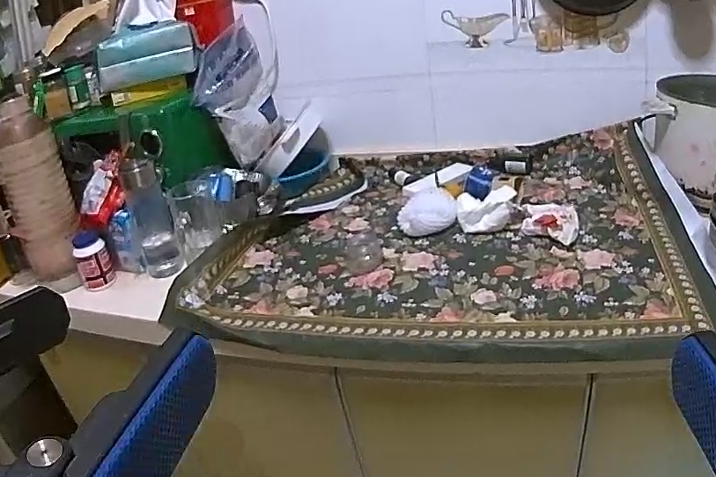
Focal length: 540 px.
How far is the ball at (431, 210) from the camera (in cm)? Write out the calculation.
Actual size: about 9.5 cm
Edge pixels: (397, 220), (455, 205)
Size in the image = sqrt((455 - 397)^2 + (220 - 205)^2) = 60 px
Depth = focal length * actual size / size in the image = 540 * 9.5 / 60 = 85.5 cm
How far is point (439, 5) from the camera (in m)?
1.008
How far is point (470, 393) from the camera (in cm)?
65.5
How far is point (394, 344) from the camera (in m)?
0.617
